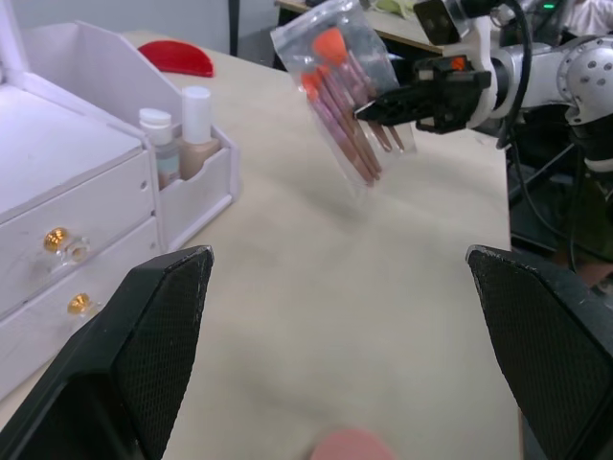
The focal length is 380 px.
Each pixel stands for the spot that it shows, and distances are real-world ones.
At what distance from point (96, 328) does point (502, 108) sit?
1.202 feet

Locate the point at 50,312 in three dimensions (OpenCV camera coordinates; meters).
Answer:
(-0.147, 0.049, 0.211)

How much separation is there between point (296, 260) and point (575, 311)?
11.92 inches

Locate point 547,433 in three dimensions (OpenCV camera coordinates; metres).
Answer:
(0.044, 0.038, 0.068)

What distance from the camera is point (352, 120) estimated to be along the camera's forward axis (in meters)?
0.31

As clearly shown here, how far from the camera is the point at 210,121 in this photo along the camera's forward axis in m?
0.34

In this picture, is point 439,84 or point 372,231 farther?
point 372,231

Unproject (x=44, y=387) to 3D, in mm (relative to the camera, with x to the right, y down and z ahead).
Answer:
(-38, 23, 53)

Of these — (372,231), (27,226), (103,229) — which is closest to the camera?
(27,226)

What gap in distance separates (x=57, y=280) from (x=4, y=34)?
175 mm

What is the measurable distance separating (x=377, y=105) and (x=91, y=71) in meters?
0.29

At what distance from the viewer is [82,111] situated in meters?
0.26

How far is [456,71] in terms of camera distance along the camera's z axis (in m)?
0.30

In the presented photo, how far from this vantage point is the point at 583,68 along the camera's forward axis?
0.31 metres

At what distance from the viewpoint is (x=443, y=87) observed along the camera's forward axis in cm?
29.8

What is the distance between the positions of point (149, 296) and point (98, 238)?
18.3 centimetres

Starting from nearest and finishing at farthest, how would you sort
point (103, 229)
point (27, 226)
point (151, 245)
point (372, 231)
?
point (27, 226) < point (103, 229) < point (151, 245) < point (372, 231)

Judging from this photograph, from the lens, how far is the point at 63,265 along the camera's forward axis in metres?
0.20

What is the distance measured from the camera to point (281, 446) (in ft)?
0.75

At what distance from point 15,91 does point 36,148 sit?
8.6 cm

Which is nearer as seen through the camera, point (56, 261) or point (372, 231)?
point (56, 261)

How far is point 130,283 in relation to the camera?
0.07m

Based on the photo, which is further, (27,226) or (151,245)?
(151,245)
